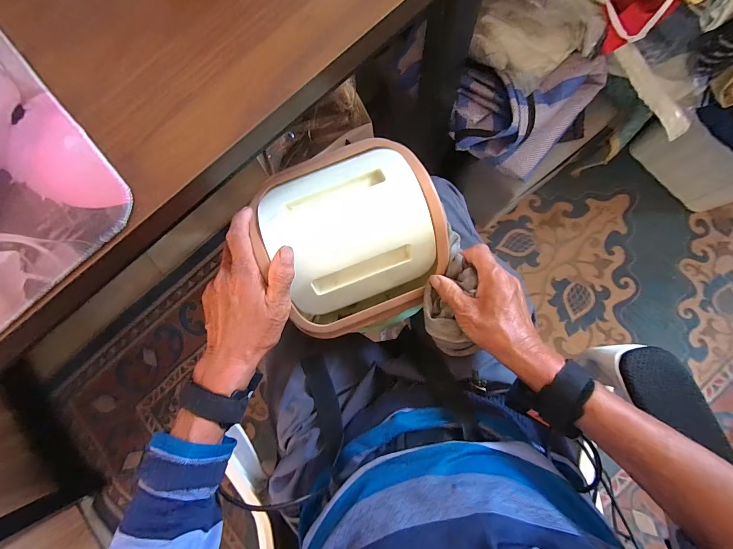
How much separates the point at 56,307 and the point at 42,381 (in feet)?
3.569

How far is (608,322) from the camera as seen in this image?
0.946 meters

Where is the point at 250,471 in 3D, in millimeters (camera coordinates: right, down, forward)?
(-176, 299, 489)

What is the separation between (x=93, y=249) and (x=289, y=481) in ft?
1.202

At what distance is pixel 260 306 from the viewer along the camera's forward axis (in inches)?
12.69

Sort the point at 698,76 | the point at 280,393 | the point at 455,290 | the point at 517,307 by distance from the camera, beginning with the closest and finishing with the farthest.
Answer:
1. the point at 517,307
2. the point at 455,290
3. the point at 280,393
4. the point at 698,76

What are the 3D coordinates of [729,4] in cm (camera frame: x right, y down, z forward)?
(52.6, -39.2, 46.8)

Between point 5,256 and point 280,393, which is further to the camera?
point 280,393

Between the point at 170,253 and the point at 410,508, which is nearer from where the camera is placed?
the point at 410,508

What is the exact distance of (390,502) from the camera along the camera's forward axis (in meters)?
0.291

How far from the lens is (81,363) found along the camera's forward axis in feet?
3.439

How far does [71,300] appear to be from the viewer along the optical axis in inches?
11.06

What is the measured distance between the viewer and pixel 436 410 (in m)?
0.357

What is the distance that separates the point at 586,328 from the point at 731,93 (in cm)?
60.5

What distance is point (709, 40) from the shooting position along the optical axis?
52.8cm

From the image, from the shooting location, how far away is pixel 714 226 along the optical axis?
3.165 ft

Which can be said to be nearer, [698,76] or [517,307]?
[517,307]

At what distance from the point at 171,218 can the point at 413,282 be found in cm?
27.4

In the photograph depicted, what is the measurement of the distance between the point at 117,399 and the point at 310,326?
3.509 ft

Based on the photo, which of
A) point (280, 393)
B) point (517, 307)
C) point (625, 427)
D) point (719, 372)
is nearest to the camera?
point (625, 427)

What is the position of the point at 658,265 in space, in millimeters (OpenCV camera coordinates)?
(852, -26, 942)

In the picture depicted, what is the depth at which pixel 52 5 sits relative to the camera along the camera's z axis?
322 mm

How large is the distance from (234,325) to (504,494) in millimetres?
290
